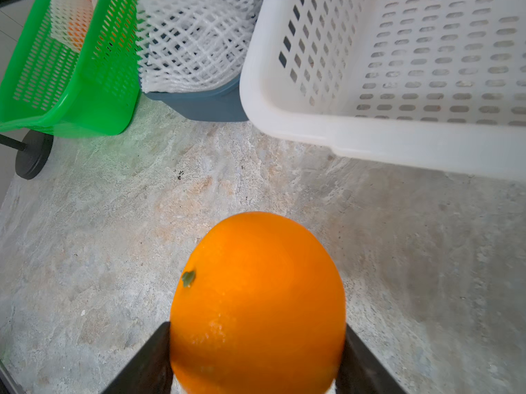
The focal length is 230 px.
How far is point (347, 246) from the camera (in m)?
0.188
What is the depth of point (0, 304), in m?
0.426
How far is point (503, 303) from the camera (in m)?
0.141
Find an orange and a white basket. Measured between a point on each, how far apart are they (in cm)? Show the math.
Orange: at (258, 312), depth ≈ 7.2 cm
White basket: at (427, 73), depth ≈ 18.4 cm
Gap across the image ≈ 18.6 cm
Depth gap = 18.4 - 7.2 = 11.2 cm
Straight-line distance = sqrt(gap across the image^2 + depth gap^2) = sqrt(18.6^2 + 11.2^2) = 21.7 cm
